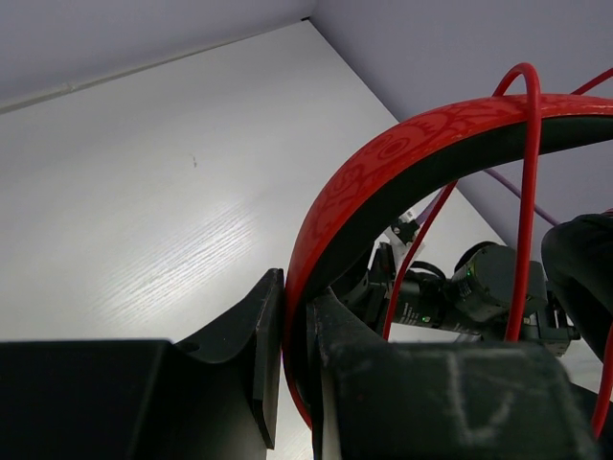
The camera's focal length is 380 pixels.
Find the difference in distance from the camera, the spot at pixel 119,64 versus the spot at pixel 547,410. In metres, please. Answer in JSON.
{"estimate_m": 0.571}

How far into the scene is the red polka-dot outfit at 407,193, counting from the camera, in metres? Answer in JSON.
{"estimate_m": null}

Is the distance from the camera to the spot at pixel 271,64 smaller than the distance from the camera to the spot at pixel 351,295? Answer in JSON.
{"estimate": false}

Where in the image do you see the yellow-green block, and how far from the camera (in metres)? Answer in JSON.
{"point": null, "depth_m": null}

